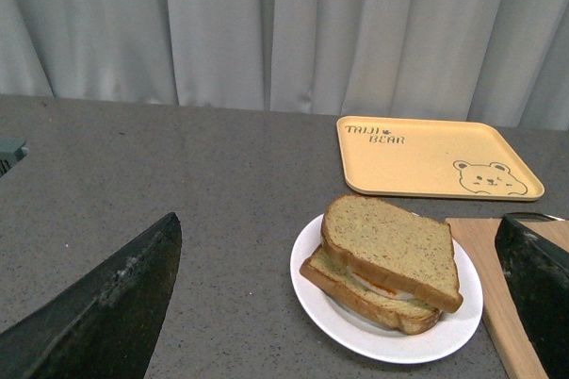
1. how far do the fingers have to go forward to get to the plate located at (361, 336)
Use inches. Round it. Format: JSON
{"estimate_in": 5}
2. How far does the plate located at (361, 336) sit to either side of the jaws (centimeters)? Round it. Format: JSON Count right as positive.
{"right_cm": 5}
